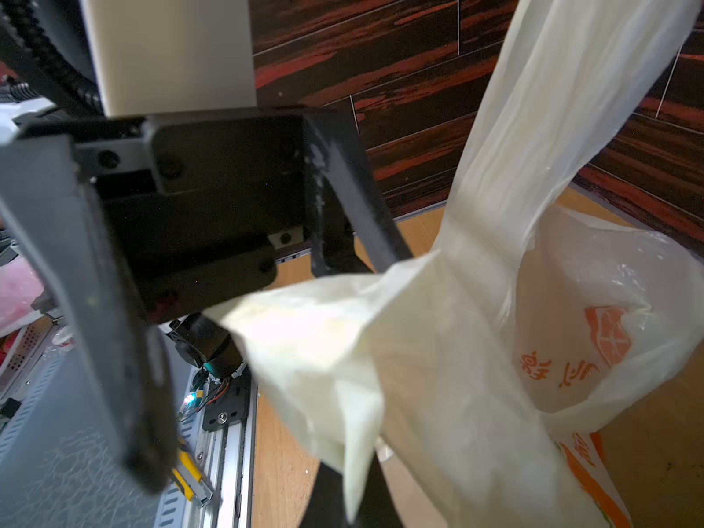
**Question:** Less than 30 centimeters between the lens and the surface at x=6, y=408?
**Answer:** nope

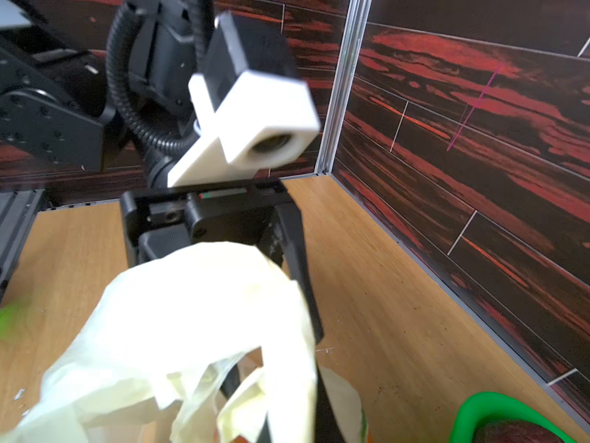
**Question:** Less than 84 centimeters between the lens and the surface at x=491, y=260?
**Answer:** yep

